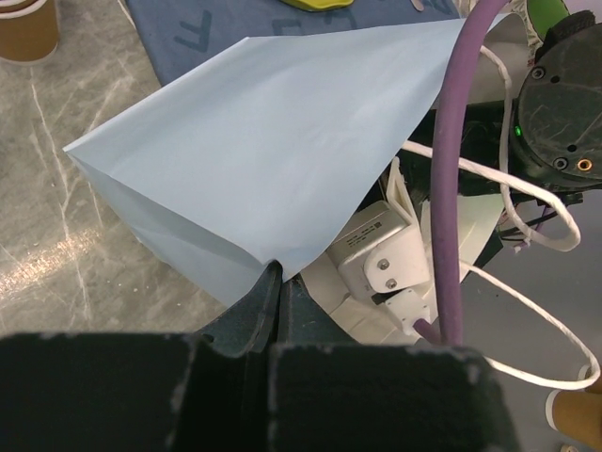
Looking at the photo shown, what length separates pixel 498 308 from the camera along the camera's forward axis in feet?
1.81

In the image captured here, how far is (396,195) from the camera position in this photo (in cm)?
19.8

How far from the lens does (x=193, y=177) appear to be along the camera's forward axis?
0.573ft

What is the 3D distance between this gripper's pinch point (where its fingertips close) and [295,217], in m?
0.02

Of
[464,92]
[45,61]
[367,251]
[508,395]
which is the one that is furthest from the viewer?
[508,395]

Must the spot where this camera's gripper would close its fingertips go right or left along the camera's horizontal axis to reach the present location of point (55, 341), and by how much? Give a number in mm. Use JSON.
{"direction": "left", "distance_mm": 17}

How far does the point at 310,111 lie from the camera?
18.1 cm

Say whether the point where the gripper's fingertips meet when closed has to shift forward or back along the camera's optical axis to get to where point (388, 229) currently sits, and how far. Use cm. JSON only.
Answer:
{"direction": "forward", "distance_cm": 3.3}

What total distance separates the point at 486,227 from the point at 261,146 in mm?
188

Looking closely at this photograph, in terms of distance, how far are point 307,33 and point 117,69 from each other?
23.9cm

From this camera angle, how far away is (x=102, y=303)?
0.35 metres

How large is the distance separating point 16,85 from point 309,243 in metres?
0.37

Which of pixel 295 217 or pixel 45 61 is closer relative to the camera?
pixel 295 217

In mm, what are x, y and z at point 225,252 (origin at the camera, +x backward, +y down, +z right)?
(-162, 11, -33)

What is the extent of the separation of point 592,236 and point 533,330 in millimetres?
242

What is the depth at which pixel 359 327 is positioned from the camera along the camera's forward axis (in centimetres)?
25.3

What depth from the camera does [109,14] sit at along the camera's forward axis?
388 mm

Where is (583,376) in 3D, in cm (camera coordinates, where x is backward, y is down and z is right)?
(-58.1, 23.5, 45.3)

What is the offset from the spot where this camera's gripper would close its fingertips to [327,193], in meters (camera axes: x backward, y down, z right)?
(-0.007, -0.032, 0.018)

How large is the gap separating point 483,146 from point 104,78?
1.205 ft

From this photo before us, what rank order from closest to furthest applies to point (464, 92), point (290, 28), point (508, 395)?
point (464, 92) → point (290, 28) → point (508, 395)

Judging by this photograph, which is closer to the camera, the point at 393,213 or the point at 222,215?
the point at 222,215

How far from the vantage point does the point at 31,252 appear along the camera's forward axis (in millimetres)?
335

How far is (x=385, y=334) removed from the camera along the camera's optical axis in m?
0.24

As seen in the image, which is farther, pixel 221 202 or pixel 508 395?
pixel 508 395

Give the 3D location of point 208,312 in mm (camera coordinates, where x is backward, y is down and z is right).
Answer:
(-391, 89, -97)

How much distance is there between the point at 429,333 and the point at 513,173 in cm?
8.9
